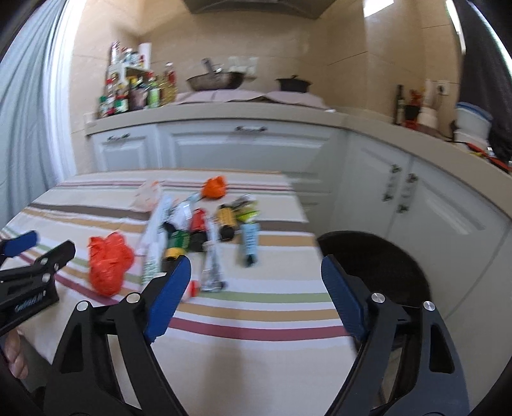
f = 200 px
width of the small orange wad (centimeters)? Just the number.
4.3
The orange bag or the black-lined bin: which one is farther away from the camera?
black-lined bin
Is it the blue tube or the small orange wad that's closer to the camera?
blue tube
